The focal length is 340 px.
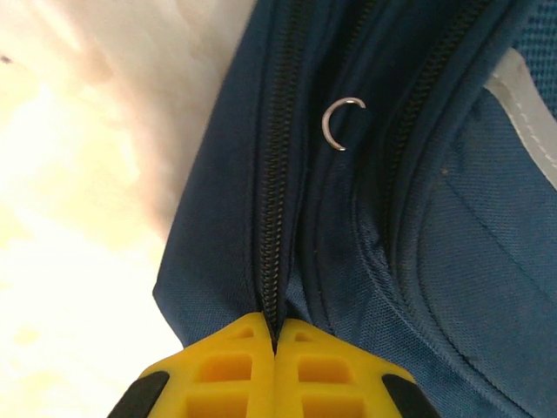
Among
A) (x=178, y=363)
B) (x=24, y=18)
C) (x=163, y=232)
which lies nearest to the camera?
(x=178, y=363)

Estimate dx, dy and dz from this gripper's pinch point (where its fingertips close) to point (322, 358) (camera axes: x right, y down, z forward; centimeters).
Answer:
(0.9, -0.4, -2.3)

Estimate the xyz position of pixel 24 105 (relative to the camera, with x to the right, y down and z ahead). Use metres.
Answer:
(-0.089, -0.038, 0.122)

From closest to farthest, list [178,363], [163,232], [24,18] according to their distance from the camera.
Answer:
[178,363], [24,18], [163,232]

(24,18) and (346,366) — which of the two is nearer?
(346,366)

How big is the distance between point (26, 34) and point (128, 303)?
0.374 feet

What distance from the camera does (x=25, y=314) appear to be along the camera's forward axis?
0.476 ft

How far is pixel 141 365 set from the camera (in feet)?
0.570

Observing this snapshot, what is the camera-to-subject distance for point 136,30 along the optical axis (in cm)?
12.7

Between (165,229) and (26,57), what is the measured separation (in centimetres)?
8.1

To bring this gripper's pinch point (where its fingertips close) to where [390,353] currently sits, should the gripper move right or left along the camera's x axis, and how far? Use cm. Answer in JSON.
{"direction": "right", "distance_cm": 4.5}

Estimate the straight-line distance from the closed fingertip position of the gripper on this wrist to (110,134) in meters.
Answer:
0.101

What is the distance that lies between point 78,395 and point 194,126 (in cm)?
14.3

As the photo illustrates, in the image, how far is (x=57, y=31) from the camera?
4.66 inches

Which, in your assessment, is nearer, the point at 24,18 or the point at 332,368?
the point at 332,368

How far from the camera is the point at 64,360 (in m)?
0.158

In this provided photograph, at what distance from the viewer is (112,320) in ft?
0.526

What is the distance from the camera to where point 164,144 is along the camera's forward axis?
0.471 ft

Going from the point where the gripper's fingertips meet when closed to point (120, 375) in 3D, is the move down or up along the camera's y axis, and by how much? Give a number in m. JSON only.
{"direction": "down", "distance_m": 0.049}

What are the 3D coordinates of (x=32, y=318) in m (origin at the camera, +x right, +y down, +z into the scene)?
(-0.104, 0.046, 0.147)

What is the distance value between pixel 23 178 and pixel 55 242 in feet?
0.092

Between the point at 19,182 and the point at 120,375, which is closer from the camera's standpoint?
the point at 19,182

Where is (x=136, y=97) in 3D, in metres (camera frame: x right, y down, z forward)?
(-0.054, -0.045, 0.134)

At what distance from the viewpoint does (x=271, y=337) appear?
80 millimetres

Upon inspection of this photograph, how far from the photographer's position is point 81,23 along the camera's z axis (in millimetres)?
120

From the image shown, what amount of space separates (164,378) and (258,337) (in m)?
0.024
